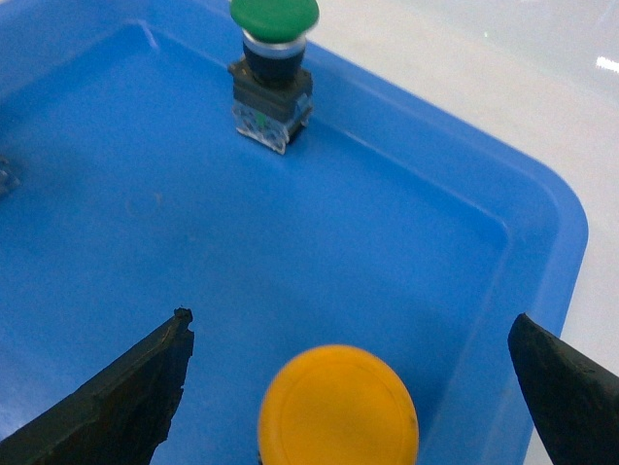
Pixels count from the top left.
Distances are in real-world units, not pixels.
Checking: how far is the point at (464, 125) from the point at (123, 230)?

7.4 in

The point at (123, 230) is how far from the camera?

7.6 in

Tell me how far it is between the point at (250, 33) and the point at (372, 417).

6.2 in

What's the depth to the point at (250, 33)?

6.7 in

